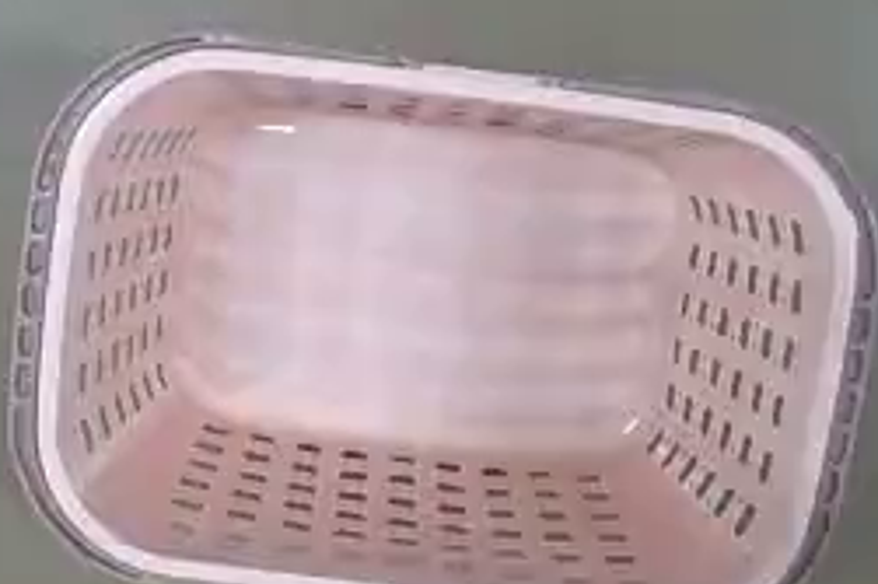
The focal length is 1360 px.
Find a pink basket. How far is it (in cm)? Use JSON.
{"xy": [428, 82], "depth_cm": 47.2}
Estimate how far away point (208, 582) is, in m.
0.501
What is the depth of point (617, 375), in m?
0.654
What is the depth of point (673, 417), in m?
0.628
